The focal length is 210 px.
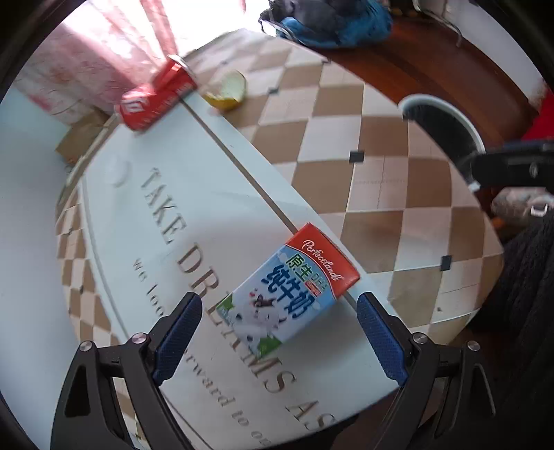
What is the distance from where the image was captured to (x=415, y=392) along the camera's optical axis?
0.041m

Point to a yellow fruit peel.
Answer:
(229, 88)

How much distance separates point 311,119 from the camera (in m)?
0.171

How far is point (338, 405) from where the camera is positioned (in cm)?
12.4

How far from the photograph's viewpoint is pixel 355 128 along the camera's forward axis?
161 millimetres

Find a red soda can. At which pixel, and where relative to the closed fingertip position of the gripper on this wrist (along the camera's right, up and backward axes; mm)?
[156,95], offset (-148, 204, -56)

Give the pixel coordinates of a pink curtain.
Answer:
(97, 52)

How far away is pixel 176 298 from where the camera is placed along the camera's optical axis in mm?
167

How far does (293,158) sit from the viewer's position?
0.549 feet

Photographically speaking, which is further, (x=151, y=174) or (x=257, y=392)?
(x=151, y=174)

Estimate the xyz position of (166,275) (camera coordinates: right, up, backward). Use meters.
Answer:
(-0.102, -0.037, -0.173)

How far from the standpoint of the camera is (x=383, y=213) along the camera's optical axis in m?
0.145

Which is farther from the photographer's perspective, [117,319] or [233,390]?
[117,319]

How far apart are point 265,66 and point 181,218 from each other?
205 millimetres

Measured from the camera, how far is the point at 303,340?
0.140 meters

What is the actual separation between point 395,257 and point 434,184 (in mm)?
74

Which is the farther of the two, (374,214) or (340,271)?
(374,214)

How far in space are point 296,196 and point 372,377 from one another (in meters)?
0.155

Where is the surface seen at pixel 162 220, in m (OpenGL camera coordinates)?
(-0.112, 0.014, -0.184)

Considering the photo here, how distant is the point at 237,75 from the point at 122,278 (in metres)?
0.273
